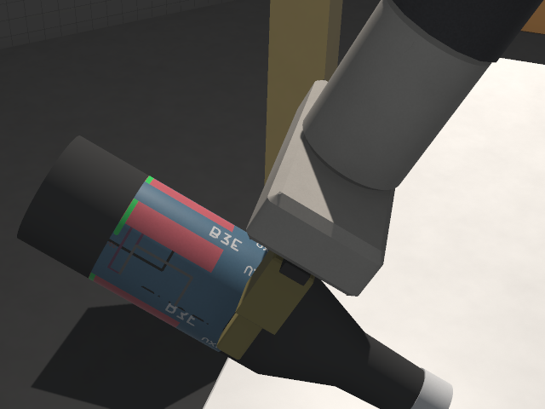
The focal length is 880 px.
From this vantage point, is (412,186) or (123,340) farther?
(123,340)

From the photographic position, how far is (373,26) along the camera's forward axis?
1.179 feet

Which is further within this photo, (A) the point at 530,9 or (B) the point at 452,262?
(B) the point at 452,262

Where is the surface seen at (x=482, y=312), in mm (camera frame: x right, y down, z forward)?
(195, 100, 819)

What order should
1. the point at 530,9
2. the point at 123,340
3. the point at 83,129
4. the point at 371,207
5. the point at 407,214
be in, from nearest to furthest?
the point at 530,9, the point at 371,207, the point at 407,214, the point at 123,340, the point at 83,129

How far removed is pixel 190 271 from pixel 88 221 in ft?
0.175

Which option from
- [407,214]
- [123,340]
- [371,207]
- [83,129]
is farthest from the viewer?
[83,129]

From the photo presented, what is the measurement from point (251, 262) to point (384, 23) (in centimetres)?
13.8

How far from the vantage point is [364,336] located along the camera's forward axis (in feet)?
1.484

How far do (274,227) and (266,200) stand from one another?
0.46 inches

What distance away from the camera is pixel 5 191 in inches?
88.37

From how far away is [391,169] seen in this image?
378 millimetres

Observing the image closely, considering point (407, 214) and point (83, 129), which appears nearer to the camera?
point (407, 214)

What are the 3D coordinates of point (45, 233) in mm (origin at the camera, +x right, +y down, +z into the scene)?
(-108, 14, 420)

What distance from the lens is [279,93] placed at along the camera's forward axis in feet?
5.128

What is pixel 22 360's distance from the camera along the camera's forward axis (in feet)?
5.788

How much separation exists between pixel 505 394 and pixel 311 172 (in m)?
0.440

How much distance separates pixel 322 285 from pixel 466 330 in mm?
389

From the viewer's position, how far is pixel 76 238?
418mm

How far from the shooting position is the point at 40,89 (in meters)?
2.695

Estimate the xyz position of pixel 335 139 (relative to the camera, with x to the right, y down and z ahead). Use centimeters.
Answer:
(2.7, -2.8, 37.4)

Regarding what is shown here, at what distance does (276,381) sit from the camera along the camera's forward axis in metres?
0.740

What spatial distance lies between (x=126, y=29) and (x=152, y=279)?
9.060 ft
